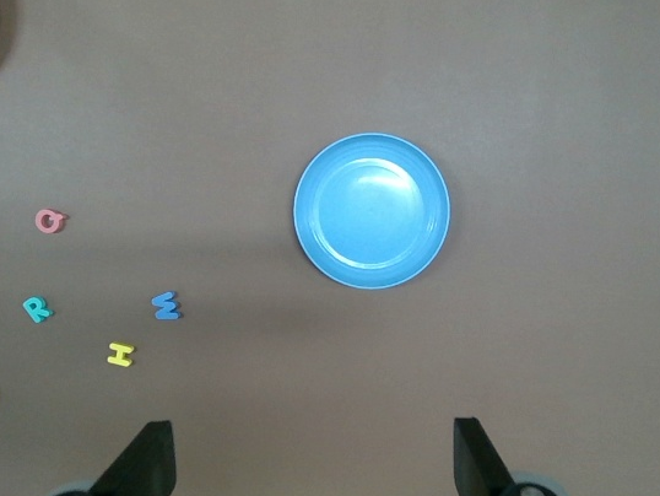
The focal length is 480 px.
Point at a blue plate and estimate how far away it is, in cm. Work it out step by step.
Position in the image: (372, 200)
Edge pixels: (372, 134), (372, 289)
Size in the image = 289 - 134 = 155 px
Actual size ≈ 19.7 cm
Depth = focal length * actual size / size in the image = 480 * 19.7 / 155 = 61.0 cm
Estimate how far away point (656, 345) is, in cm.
63.4
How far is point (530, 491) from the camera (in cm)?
10.3
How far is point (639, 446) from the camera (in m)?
0.657
